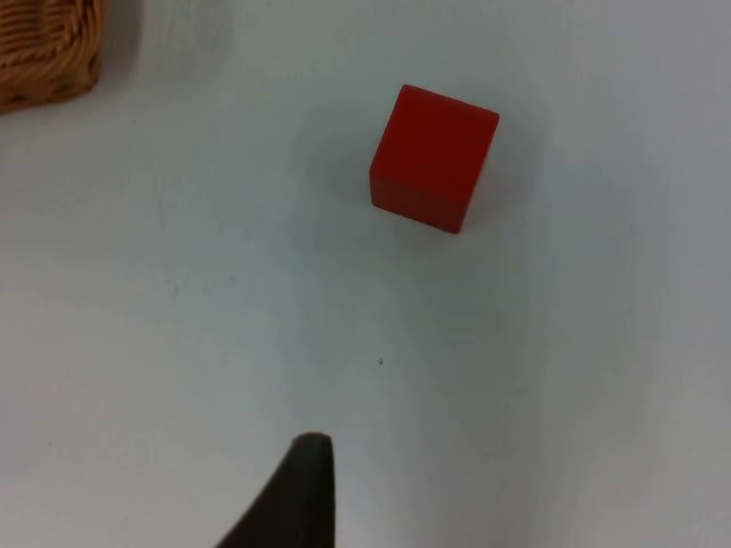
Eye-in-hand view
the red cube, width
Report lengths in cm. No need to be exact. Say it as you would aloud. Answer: Five centimetres
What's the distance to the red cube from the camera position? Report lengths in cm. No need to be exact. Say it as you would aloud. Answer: Thirty-three centimetres
